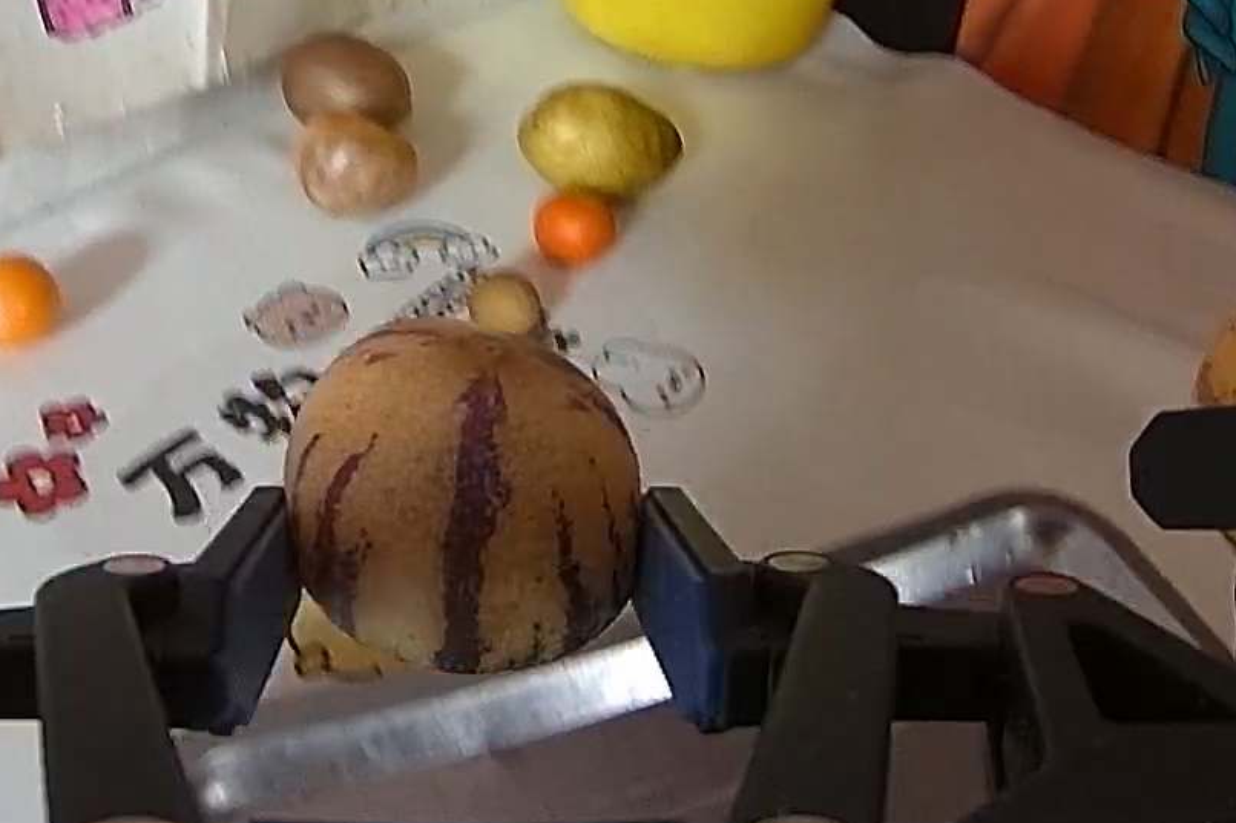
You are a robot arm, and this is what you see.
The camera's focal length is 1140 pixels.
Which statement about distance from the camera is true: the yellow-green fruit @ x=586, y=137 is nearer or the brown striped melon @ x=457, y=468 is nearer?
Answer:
the brown striped melon is nearer
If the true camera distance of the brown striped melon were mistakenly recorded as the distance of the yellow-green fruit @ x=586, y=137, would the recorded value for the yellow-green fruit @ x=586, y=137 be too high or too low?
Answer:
too low
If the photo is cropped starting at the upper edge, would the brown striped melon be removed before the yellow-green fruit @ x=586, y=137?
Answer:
no
